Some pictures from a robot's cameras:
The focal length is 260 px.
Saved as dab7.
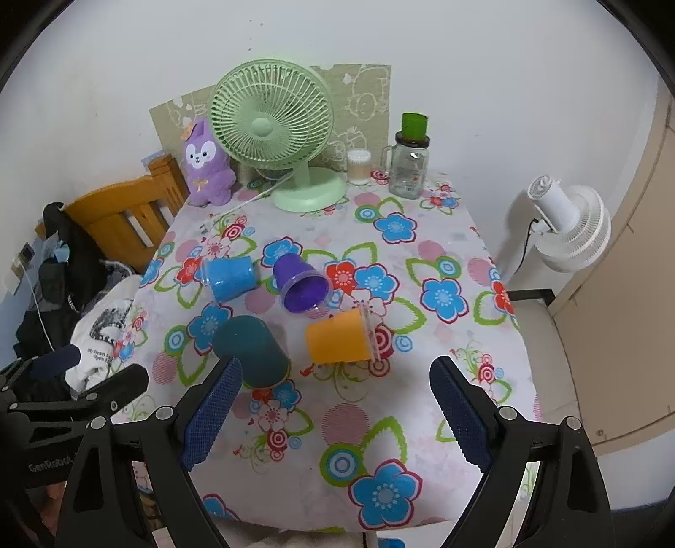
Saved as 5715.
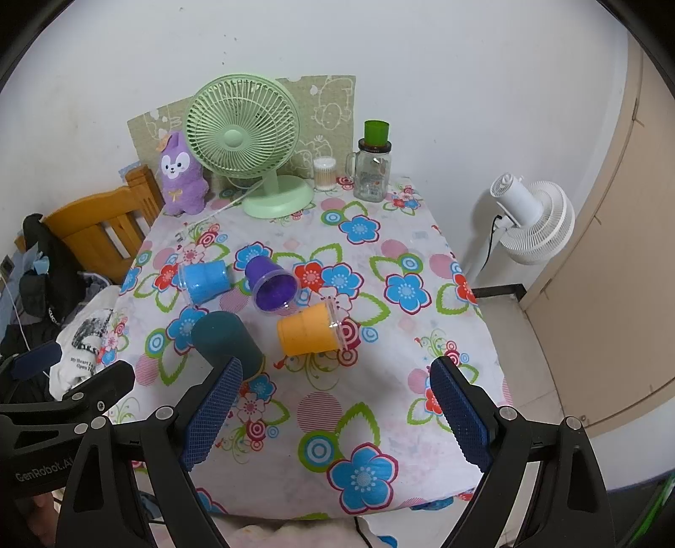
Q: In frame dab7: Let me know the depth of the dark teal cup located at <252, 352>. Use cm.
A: roughly 24.6 cm
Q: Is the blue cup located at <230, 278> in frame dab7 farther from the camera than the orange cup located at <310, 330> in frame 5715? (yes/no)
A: yes
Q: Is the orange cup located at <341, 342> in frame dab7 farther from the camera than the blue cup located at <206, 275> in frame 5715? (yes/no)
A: no
